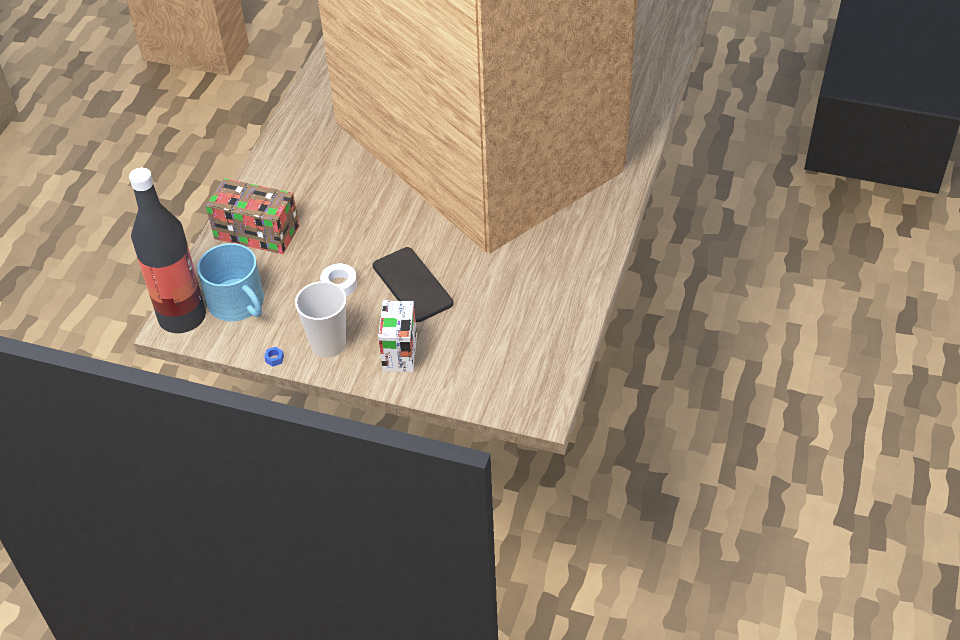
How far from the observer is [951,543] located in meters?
2.595

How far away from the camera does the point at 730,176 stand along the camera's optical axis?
10.721 ft

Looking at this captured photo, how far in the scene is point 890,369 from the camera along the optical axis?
287.2 centimetres

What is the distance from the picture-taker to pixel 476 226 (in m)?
2.198

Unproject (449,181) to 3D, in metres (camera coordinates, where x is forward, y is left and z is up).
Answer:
(2.193, 0.049, 0.222)

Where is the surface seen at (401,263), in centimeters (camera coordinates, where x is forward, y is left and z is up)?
(219.9, 12.6, 9.1)

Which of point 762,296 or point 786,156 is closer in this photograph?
point 762,296

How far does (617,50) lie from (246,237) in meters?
0.667

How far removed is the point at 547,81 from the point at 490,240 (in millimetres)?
287

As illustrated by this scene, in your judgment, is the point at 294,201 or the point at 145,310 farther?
the point at 145,310

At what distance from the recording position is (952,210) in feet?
10.404

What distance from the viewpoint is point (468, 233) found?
223.5 cm

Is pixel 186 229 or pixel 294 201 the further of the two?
pixel 186 229

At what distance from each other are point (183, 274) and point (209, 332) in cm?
12.2

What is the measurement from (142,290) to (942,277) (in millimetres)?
1790

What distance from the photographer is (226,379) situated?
290.9cm

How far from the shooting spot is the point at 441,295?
215.2 centimetres
